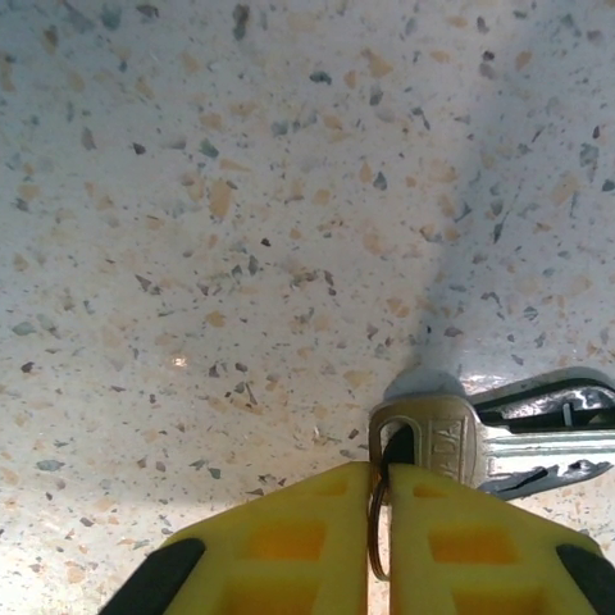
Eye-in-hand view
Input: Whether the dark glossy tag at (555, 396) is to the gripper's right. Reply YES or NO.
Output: YES.
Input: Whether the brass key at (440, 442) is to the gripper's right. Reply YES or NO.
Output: YES.
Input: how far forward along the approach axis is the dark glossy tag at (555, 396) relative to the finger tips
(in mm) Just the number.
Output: 7
